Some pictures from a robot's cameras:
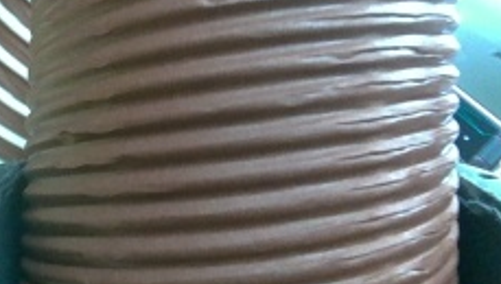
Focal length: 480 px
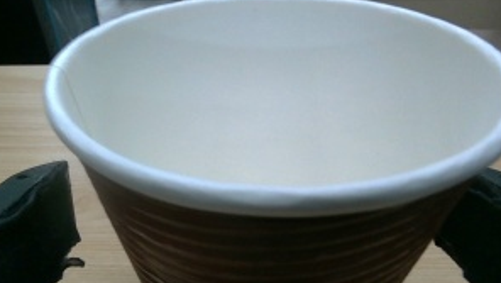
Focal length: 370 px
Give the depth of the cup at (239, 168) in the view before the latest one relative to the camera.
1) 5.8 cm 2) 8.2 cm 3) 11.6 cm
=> 1
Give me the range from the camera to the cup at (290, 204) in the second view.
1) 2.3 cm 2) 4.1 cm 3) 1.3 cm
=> 2
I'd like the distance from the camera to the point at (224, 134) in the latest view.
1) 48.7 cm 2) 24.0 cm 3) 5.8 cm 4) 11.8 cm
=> 4
